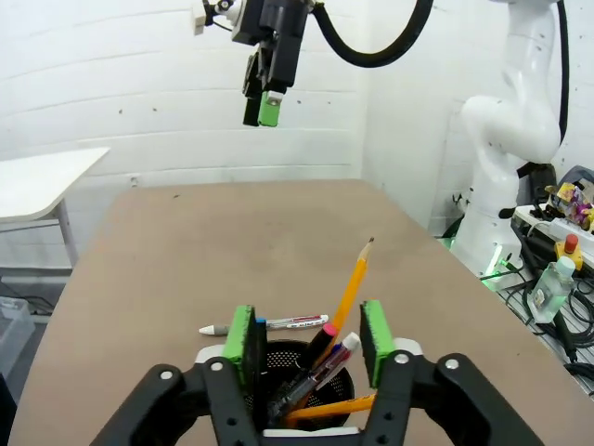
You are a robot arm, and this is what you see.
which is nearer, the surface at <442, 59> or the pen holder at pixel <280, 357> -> The nearer one is the pen holder at pixel <280, 357>.
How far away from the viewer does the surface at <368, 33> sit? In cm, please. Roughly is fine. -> The camera is 148 cm from the surface at <368, 33>.
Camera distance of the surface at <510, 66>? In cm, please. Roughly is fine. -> The camera is 53 cm from the surface at <510, 66>.
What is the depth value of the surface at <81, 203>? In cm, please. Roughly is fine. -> I'd estimate 158 cm.
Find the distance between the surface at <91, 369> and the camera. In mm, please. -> 270 mm from the camera.
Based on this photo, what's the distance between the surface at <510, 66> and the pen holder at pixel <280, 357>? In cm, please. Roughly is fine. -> Just about 69 cm.
